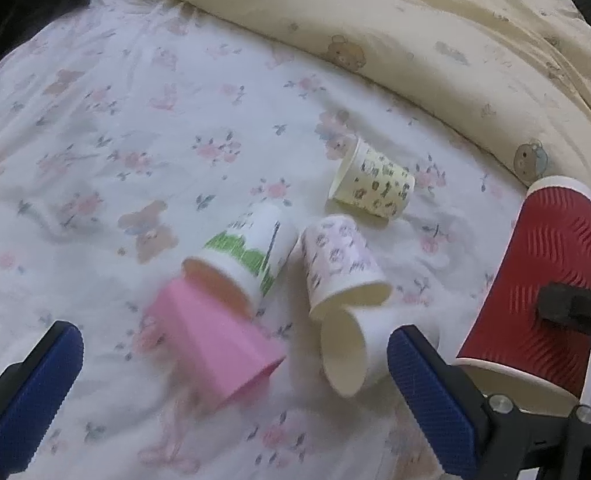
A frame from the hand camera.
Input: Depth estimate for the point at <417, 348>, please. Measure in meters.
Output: 0.10
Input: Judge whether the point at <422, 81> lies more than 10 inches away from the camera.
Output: Yes.
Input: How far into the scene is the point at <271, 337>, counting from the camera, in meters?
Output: 0.29
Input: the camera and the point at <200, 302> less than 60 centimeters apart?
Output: Yes.
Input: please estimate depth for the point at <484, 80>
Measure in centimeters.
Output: 40
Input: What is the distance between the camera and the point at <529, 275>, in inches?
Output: 7
